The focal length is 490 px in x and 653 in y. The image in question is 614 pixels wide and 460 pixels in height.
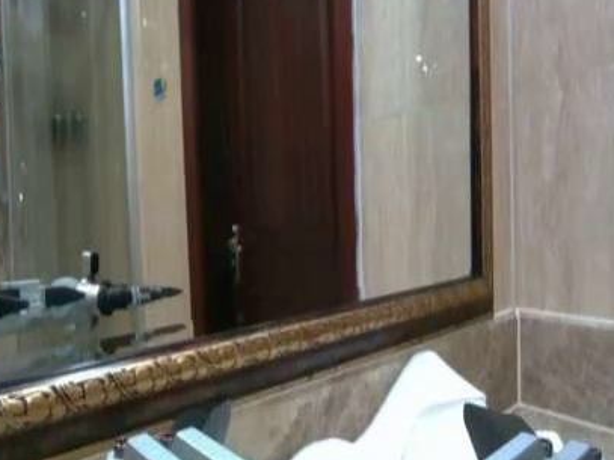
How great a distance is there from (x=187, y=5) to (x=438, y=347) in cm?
137.0

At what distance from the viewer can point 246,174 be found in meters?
1.622

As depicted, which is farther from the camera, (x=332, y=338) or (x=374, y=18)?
(x=374, y=18)

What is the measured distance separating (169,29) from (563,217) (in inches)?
58.62

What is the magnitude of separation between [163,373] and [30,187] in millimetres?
2249

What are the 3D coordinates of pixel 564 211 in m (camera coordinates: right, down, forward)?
(0.406, -0.021, 0.755)

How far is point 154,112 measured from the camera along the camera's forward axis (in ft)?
6.187

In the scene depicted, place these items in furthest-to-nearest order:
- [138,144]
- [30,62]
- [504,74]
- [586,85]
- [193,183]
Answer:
[30,62], [138,144], [193,183], [504,74], [586,85]

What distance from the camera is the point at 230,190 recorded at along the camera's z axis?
5.616 feet

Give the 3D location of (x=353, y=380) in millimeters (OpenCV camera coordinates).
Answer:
(56, 131, 564)

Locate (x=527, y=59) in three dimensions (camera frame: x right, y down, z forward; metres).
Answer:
(0.364, -0.210, 0.801)

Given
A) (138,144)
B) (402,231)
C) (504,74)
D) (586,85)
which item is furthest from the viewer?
(138,144)

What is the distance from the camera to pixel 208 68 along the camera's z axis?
172.3cm

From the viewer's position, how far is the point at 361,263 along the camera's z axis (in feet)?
3.489

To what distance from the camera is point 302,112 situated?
138.3 cm

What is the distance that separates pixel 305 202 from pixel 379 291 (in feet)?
1.383

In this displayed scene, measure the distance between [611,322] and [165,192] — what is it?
153.1cm

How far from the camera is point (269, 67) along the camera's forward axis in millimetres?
1524

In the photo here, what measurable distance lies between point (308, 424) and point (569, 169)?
51.7cm

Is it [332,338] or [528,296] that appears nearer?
[332,338]

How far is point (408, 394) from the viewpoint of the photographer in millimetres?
572

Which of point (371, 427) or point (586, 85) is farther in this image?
point (586, 85)

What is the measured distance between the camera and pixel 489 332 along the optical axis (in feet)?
2.445
